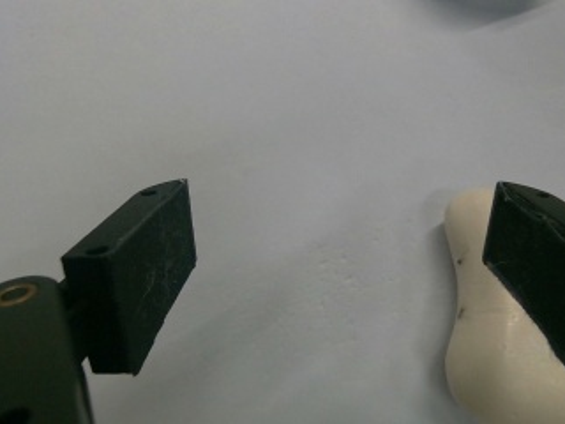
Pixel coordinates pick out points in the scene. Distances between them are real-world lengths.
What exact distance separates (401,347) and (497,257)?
0.06 m

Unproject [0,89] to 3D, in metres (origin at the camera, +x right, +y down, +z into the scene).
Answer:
(-0.127, -0.056, 0.185)

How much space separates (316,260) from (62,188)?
10.6cm

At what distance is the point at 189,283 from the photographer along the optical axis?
0.480ft

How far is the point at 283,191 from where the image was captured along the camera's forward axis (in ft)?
0.56

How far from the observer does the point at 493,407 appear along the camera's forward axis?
11.2 centimetres

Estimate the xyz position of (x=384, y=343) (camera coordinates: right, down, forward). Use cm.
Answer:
(3.8, 4.9, 14.1)

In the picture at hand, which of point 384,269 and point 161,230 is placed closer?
point 161,230

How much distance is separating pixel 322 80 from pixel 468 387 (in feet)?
0.55

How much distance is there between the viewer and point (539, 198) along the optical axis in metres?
0.09

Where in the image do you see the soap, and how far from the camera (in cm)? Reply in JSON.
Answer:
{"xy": [493, 338], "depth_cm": 11.8}

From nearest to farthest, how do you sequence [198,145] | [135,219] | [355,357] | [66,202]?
[135,219] < [355,357] < [66,202] < [198,145]

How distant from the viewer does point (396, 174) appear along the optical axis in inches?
7.25

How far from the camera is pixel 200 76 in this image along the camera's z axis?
8.05 inches

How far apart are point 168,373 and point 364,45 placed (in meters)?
0.21

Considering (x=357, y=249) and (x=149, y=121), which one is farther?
(x=149, y=121)

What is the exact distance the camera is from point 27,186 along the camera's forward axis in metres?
0.16

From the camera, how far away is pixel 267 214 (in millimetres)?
165
